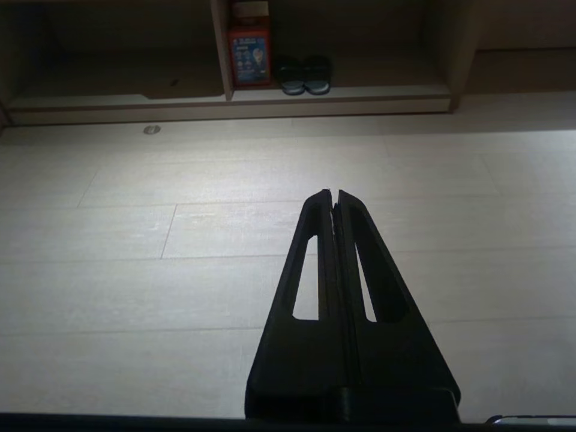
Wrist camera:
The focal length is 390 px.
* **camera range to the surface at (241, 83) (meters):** 1.42
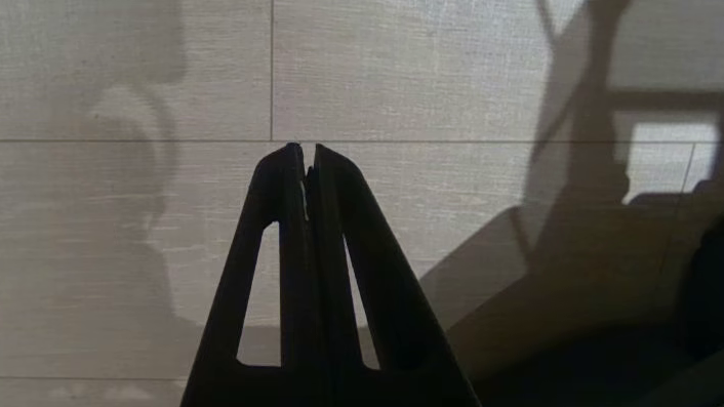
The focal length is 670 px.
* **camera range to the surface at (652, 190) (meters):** 0.49
